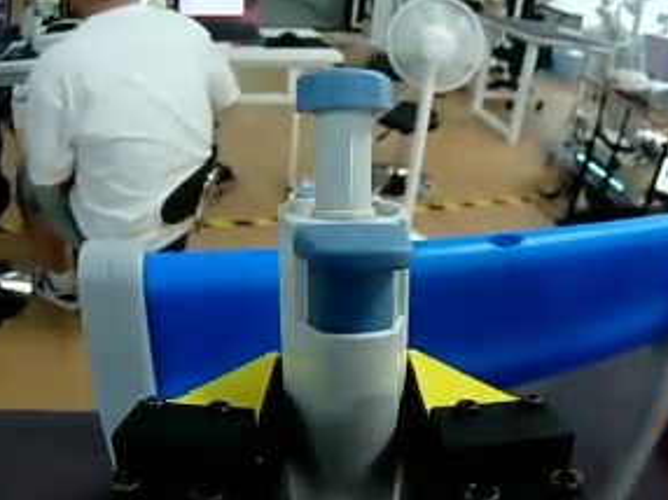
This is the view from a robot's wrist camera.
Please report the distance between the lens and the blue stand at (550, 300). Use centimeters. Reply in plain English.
The blue stand at (550, 300) lies at roughly 19.2 cm from the camera.
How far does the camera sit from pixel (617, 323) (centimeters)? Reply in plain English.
Pixel (617, 323) is at a depth of 20.9 cm.
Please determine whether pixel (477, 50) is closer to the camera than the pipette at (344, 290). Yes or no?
No.
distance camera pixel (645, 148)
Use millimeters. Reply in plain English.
Pixel (645, 148) is at a depth of 2404 mm.
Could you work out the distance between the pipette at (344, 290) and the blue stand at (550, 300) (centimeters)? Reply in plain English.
Straight-line distance, the pipette at (344, 290) to the blue stand at (550, 300): 14.2 cm.
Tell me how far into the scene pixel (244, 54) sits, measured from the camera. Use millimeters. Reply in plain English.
Pixel (244, 54) has a depth from the camera of 1483 mm.
